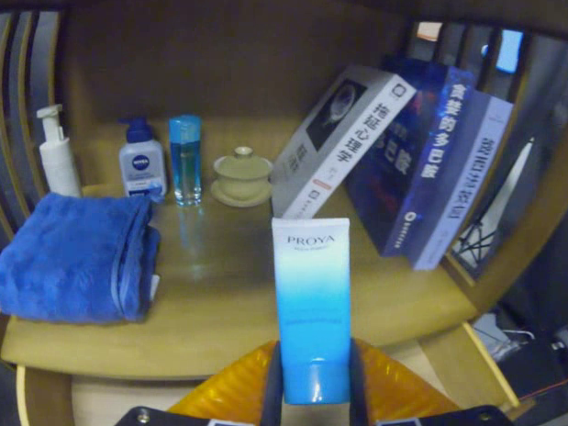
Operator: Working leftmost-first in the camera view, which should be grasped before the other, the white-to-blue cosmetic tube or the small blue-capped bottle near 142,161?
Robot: The small blue-capped bottle
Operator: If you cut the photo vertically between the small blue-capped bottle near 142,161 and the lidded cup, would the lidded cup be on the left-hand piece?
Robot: No
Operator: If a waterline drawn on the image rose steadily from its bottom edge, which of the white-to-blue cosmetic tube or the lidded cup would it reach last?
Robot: The lidded cup
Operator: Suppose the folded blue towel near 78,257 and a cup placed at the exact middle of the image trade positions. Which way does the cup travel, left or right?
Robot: Left
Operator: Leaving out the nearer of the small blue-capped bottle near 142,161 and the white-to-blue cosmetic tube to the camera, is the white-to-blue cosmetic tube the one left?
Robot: No
